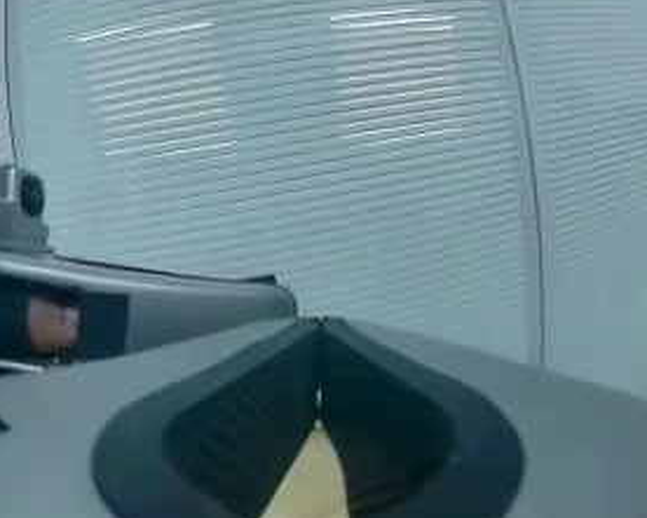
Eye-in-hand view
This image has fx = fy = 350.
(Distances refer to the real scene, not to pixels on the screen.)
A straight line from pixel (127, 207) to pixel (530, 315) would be 94 centimetres long.
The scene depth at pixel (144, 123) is 60 centimetres.
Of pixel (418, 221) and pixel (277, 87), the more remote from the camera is pixel (418, 221).
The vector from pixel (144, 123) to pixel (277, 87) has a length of 27 centimetres.
